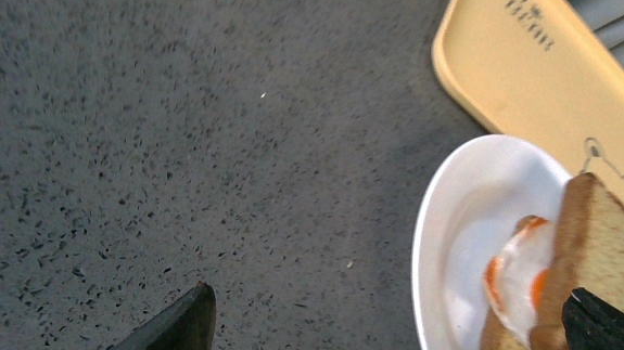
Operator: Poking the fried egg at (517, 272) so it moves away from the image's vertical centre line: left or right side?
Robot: left
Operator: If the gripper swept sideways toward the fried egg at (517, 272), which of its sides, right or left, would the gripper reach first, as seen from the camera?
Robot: left
